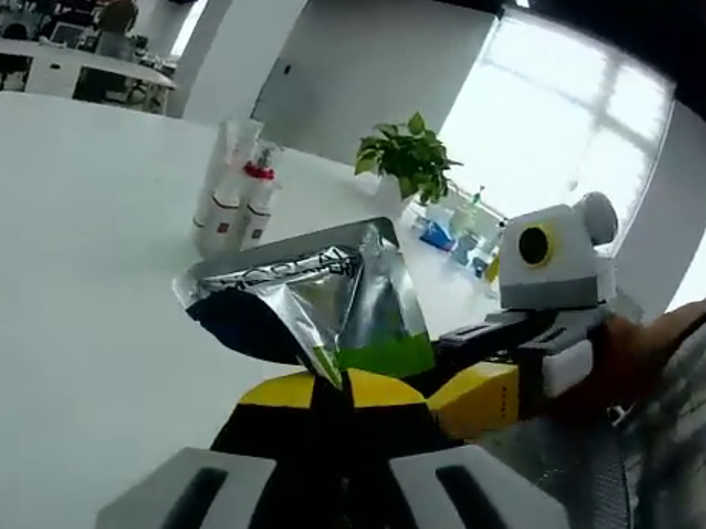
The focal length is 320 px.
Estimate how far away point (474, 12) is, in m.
2.24
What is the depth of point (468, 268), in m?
0.98
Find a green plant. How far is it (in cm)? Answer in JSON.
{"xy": [407, 150], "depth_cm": 109.1}
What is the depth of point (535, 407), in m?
0.09
